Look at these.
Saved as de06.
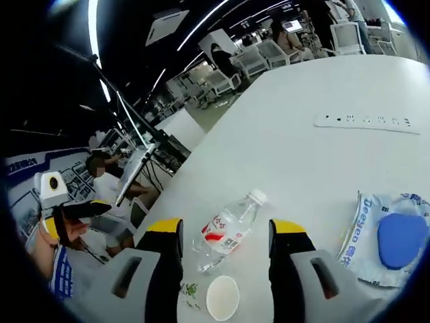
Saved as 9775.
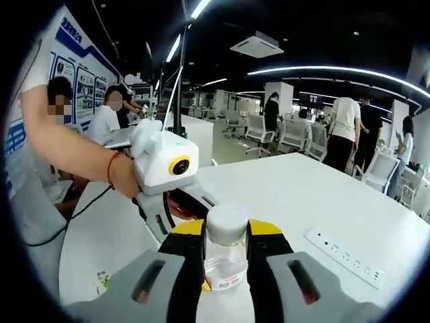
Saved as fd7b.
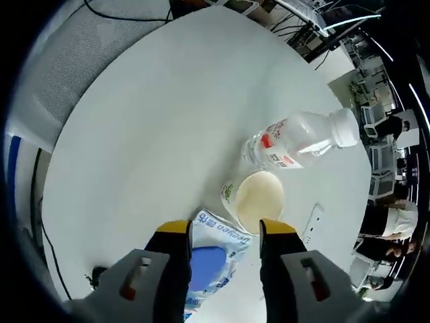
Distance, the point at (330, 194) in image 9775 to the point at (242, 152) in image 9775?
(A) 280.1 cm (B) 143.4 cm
(A) 280.1 cm
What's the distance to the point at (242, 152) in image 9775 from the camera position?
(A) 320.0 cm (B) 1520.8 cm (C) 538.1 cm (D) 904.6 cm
(A) 320.0 cm
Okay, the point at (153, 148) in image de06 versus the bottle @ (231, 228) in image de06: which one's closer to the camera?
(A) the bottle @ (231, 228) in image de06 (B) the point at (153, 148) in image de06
(A) the bottle @ (231, 228) in image de06
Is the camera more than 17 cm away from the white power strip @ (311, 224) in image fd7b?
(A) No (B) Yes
(B) Yes
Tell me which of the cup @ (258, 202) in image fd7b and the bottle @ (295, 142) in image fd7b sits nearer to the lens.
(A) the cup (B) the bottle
(B) the bottle
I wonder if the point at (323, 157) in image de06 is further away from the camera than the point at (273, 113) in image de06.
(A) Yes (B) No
(B) No
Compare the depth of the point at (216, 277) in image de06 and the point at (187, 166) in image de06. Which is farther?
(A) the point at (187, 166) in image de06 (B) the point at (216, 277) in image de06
(A) the point at (187, 166) in image de06
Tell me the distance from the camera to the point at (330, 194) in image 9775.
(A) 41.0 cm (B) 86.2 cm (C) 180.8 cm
(A) 41.0 cm
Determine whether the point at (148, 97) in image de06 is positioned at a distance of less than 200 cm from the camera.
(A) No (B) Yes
(A) No
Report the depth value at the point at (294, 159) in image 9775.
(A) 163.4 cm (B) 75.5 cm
(B) 75.5 cm
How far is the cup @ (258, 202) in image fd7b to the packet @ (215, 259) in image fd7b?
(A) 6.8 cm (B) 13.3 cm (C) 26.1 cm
(B) 13.3 cm
